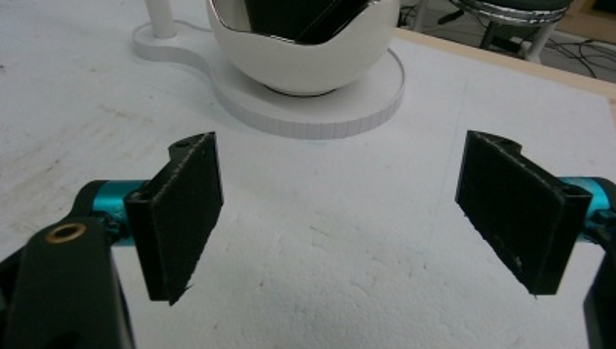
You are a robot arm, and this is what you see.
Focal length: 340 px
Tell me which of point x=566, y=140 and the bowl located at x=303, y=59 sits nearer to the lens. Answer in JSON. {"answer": "bowl located at x=303, y=59"}
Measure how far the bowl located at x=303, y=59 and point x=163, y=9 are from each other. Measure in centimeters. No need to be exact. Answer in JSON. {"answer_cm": 17}
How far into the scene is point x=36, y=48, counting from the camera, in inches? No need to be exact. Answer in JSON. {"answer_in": 12}
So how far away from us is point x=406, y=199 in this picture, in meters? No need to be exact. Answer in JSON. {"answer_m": 0.21}
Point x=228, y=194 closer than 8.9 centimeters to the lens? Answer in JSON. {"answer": false}
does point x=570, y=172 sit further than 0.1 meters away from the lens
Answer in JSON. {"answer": true}
